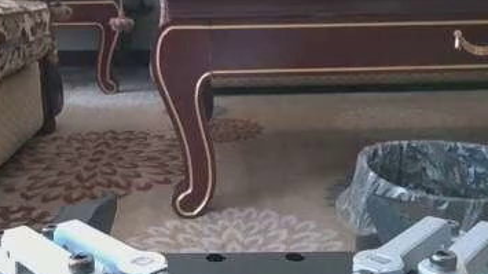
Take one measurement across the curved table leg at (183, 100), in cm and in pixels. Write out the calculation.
True size: about 38.7 cm
Endpoints: (176, 35), (197, 215)
Size in pixels = sqrt((197 - 176)^2 + (215 - 35)^2) = 181 px
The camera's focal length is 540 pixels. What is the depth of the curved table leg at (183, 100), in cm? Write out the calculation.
Distance = focal length * true size / size in pixels = 540 * 38.7 / 181 = 115.5 cm
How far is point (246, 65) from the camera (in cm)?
109.6
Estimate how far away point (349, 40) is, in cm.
108.9
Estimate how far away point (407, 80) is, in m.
2.25
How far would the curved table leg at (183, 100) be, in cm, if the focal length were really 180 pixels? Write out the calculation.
Distance = focal length * true size / size in pixels = 180 * 38.7 / 181 = 38.5 cm
